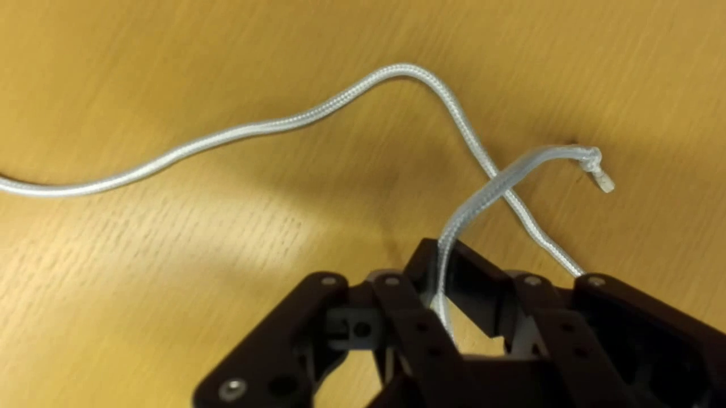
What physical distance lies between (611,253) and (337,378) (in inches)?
7.20

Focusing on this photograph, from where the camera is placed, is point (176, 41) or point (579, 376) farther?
point (176, 41)

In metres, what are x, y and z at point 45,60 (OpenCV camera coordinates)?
(-0.158, -0.072, 0.206)

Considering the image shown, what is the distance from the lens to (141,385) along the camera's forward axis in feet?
0.683

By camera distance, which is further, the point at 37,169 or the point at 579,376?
the point at 37,169

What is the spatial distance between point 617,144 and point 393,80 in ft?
0.422

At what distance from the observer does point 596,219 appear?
8.98 inches

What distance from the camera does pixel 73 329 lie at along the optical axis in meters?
0.205

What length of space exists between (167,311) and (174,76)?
0.119 meters

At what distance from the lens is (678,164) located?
0.760 feet

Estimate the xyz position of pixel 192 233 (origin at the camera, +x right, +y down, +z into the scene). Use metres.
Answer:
(-0.087, 0.014, 0.211)

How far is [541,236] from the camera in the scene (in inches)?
8.74

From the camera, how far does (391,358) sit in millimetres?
107

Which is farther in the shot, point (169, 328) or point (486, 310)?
point (169, 328)

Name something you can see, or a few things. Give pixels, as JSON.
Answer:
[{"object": "rope", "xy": [243, 132]}]

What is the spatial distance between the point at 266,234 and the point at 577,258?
168mm

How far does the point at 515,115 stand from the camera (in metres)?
0.225

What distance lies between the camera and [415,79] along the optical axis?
0.723 feet
